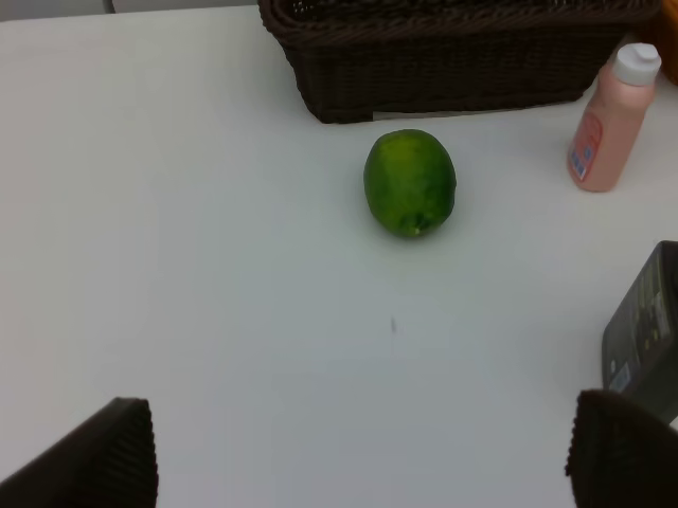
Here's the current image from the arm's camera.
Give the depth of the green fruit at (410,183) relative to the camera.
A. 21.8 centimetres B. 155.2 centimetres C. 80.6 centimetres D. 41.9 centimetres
D
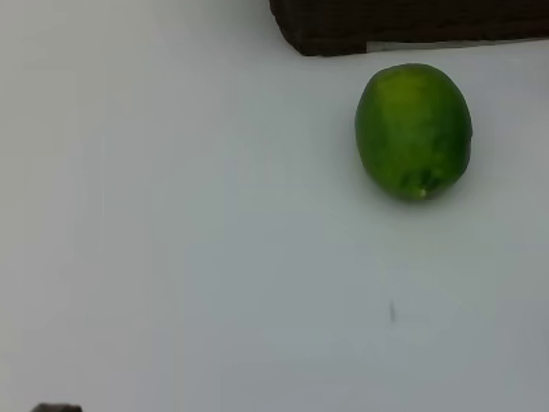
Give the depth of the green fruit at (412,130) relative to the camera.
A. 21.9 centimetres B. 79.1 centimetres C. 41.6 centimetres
C
